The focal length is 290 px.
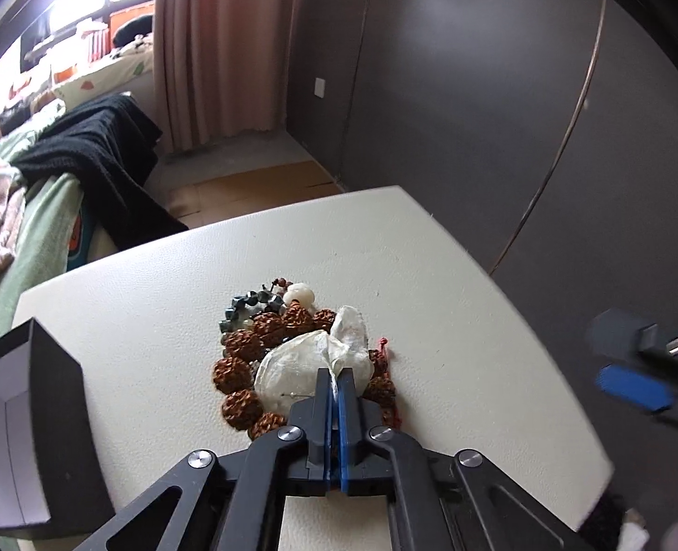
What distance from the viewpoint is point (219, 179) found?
1.109m

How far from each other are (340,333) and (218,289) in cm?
10.7

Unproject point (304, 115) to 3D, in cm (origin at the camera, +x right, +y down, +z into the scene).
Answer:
(-16.0, -78.8, 124.0)

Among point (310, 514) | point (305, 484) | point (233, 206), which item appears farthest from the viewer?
point (233, 206)

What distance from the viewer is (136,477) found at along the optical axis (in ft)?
0.314

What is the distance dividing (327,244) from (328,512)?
0.188 meters

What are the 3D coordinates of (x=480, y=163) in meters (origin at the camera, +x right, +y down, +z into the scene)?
(0.306, -0.248, 0.535)

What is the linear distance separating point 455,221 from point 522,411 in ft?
1.900

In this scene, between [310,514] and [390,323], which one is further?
[390,323]

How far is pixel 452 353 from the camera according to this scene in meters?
0.175

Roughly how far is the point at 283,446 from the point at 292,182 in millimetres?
1156

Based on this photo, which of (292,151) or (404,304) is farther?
(292,151)

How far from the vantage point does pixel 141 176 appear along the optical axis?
31.56 inches

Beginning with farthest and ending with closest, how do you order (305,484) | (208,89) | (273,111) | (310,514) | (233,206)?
(273,111), (208,89), (233,206), (310,514), (305,484)

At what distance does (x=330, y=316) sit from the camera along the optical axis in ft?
0.511

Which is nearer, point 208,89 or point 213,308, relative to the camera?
point 213,308

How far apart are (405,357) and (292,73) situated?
154.6cm

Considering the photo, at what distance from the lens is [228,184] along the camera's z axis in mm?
1087

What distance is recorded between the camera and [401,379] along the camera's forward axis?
0.160 m

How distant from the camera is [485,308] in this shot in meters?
0.202

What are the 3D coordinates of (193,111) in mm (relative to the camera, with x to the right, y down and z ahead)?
(-696, -819, 1104)

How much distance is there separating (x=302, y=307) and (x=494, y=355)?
137 millimetres

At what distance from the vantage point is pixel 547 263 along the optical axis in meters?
0.452
